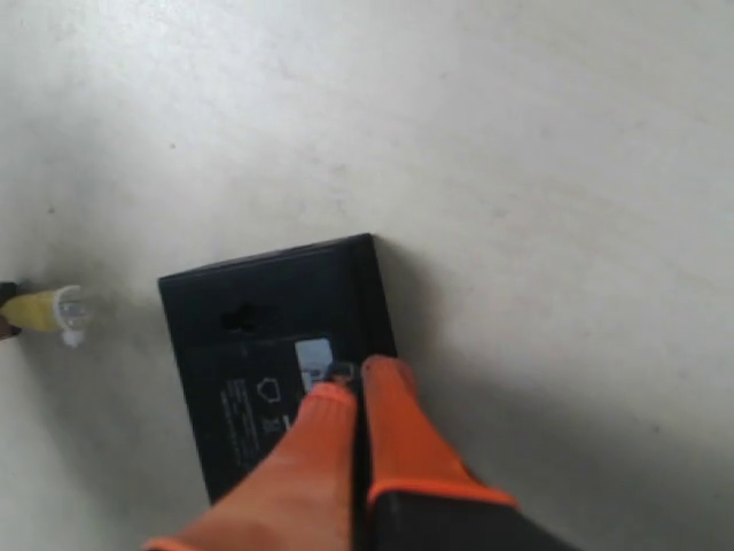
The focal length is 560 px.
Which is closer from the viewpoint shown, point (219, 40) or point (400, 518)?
point (400, 518)

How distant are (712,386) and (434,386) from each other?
58mm

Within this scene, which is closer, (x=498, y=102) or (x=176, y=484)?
(x=498, y=102)

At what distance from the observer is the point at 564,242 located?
12.1cm

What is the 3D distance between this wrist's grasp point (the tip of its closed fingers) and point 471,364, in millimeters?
30

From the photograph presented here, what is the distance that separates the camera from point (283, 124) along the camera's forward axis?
141mm

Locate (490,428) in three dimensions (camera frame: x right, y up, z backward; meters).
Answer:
(0.030, -0.042, -0.135)

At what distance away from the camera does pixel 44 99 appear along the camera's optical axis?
173 mm

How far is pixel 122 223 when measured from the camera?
0.168 metres

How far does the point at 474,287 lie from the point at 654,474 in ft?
0.178

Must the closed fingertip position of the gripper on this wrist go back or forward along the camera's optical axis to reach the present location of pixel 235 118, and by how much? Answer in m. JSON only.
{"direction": "forward", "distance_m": 0.026}

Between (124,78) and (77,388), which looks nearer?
(124,78)

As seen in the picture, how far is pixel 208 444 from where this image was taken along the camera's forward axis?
0.445 feet

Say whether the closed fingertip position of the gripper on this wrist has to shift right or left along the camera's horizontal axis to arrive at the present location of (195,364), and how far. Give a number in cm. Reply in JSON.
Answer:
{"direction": "left", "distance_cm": 3.9}

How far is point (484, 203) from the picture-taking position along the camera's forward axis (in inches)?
4.92

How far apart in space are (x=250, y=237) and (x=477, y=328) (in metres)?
0.064

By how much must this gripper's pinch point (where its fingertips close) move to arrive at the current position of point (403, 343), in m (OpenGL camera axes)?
(0.010, 0.009, -0.019)

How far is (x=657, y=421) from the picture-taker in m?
0.120

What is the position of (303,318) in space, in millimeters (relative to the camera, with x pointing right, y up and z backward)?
(-13, -14, -119)

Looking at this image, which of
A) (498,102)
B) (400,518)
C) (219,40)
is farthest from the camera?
(219,40)

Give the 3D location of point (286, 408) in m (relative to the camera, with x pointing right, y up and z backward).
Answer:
(-0.017, -0.034, -0.124)

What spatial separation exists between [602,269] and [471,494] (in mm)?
66

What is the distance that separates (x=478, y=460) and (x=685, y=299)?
0.059 meters

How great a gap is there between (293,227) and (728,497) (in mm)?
112

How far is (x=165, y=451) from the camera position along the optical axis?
0.580 feet

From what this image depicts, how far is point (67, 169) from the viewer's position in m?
0.174

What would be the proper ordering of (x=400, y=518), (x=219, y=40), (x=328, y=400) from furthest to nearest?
(x=219, y=40) > (x=328, y=400) > (x=400, y=518)
